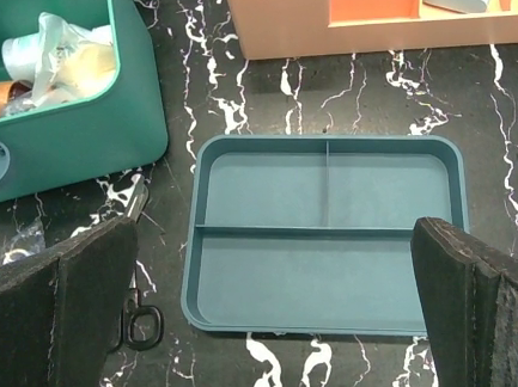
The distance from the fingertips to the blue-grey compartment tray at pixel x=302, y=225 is 0.243 metres.
